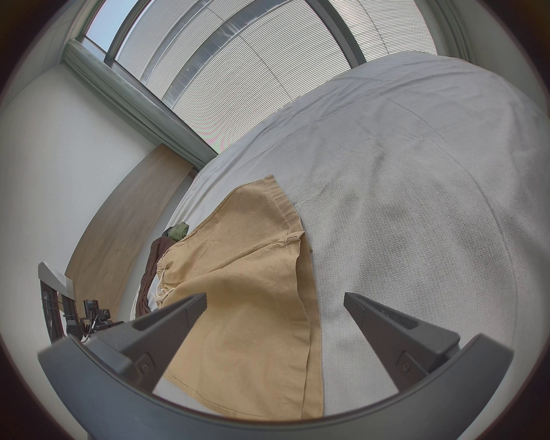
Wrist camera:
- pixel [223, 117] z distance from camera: 41.5 in
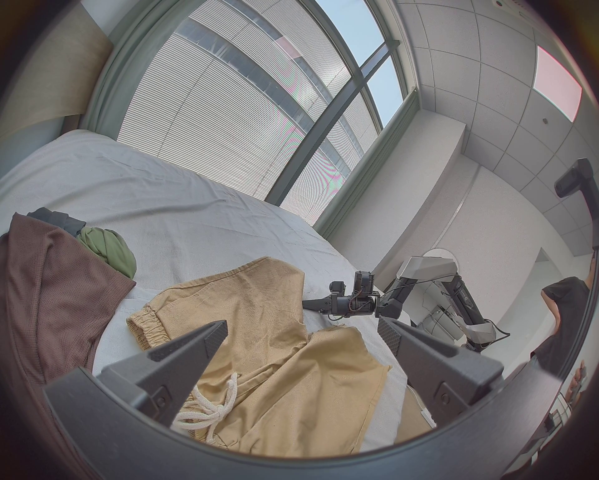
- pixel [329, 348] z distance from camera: 12.3 in
